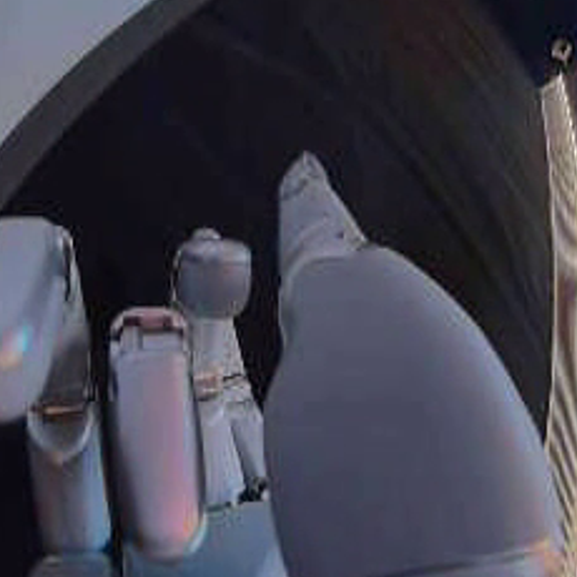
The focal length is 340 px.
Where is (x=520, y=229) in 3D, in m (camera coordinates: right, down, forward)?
(1.040, -0.219, 1.302)

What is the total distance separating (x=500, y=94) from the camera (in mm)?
1511

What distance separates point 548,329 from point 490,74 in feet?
3.65

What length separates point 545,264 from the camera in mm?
1422

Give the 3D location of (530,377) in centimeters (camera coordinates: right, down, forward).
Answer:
(99.5, 28.9, 116.1)

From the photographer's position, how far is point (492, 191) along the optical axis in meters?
1.22

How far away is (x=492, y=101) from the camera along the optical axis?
142.2 centimetres

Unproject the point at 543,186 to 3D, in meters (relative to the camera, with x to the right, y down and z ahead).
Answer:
(1.487, -0.488, 1.618)

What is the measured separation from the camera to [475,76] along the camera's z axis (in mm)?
1373

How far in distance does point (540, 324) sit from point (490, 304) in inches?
19.65

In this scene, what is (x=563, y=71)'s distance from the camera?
1961mm

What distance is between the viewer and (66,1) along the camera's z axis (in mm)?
169

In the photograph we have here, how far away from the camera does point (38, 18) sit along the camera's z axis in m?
0.15

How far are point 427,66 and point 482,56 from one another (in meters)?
0.72

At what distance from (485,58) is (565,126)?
0.90m

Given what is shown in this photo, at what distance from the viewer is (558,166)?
1.72 m
